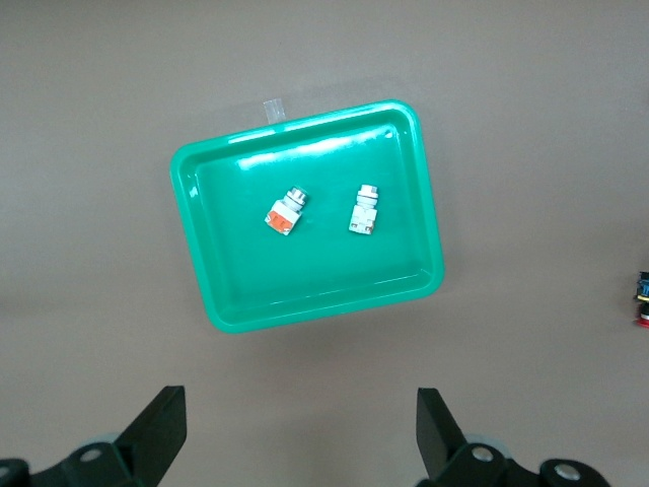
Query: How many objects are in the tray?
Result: two
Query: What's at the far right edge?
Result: a small blue, black and red object
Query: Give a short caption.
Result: A robot gripper hovers above a tray with small toy-like objects on a plain surface.
Query: Estimate the distance between the camera and the green tray at [304, 284]. I need it in cm.
Result: 56.9 centimetres
